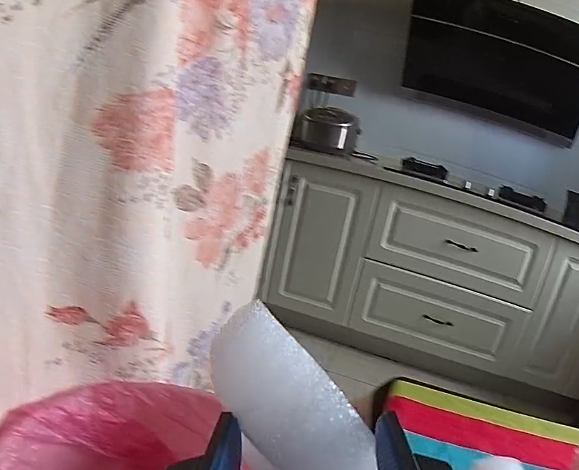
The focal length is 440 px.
Query: Say the depth of point (557, 122).
Result: Looking through the camera, point (557, 122) is about 1.8 m away.
Query: Tell me if point (563, 428) is beyond 0.71 m from the camera.
Result: no
Query: Estimate depth: point (421, 361).
Result: Point (421, 361) is at a depth of 1.8 m.
Query: Point (535, 22) — depth?
Result: Looking through the camera, point (535, 22) is about 1.6 m away.
Query: What is the depth value of point (273, 66)?
Result: Point (273, 66) appears at a camera distance of 0.5 m.
Query: Point (563, 428) to point (535, 22), how far?
Result: The distance from point (563, 428) to point (535, 22) is 1.8 m.
Query: Give me the depth of point (289, 214).
Result: The depth of point (289, 214) is 1.9 m.
